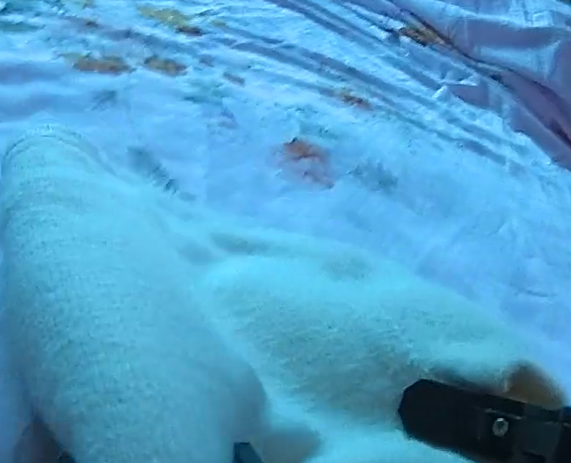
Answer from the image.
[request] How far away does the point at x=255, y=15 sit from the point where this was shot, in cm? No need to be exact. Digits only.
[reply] 77
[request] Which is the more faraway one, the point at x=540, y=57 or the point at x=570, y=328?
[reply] point at x=540, y=57
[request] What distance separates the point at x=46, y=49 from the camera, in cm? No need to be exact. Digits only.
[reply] 44
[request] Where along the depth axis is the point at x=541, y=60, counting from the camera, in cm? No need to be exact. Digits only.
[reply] 87
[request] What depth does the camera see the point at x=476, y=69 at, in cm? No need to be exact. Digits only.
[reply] 91
